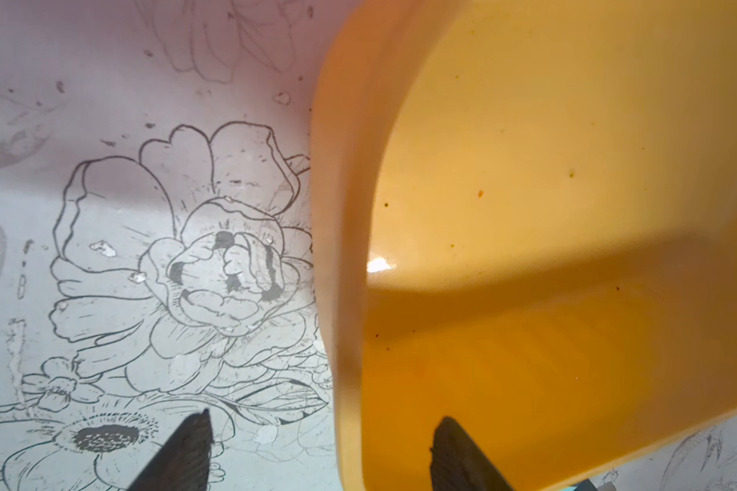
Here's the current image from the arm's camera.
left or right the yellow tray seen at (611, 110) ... Right.
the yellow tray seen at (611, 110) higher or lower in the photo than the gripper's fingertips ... Higher.
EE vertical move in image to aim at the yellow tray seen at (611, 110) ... Up.
